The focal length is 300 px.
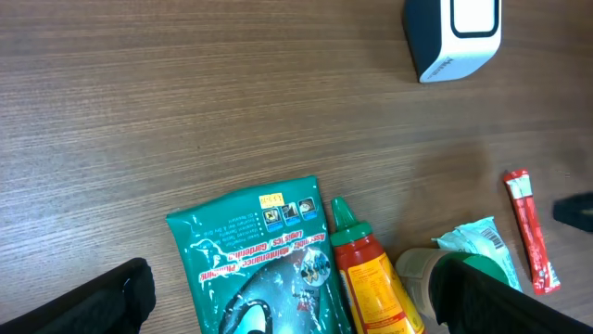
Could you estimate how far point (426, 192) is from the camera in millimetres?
348

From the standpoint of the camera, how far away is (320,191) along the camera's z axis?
311mm

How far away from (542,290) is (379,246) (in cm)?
25.3

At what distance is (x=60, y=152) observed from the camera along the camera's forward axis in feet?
0.822

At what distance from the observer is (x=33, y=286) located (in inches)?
9.04

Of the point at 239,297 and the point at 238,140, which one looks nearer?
the point at 239,297

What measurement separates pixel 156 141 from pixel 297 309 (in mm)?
198

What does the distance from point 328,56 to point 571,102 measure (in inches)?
15.69

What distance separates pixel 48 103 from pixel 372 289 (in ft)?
1.054

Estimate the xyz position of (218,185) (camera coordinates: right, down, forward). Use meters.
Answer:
(-0.075, 0.016, 0.283)

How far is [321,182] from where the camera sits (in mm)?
313

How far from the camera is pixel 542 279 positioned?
358 millimetres

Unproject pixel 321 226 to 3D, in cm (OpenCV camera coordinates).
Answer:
(2.2, 5.5, 28.2)

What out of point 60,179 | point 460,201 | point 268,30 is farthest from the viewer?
point 460,201

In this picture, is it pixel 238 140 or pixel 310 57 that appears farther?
pixel 310 57

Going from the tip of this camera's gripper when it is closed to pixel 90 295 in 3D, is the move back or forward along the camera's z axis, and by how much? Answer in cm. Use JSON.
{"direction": "back", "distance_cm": 2.7}

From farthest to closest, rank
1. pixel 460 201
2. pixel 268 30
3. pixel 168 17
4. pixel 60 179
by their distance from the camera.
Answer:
1. pixel 460 201
2. pixel 268 30
3. pixel 168 17
4. pixel 60 179

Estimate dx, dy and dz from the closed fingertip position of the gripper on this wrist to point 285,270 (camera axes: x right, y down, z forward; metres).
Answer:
(-0.009, 0.057, 0.171)

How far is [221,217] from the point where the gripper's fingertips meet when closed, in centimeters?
17.7

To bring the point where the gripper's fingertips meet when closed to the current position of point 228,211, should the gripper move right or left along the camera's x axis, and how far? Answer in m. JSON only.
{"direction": "left", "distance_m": 0.059}

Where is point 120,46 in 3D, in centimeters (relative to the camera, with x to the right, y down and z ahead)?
(-16.6, -11.3, 28.0)

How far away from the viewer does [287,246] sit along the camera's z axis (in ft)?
0.884

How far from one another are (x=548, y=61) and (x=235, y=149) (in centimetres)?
49.4

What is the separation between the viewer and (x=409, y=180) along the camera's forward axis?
34.4 centimetres

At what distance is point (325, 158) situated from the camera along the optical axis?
31.9 cm

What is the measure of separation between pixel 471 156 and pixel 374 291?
228 mm

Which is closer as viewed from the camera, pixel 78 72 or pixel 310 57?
pixel 78 72
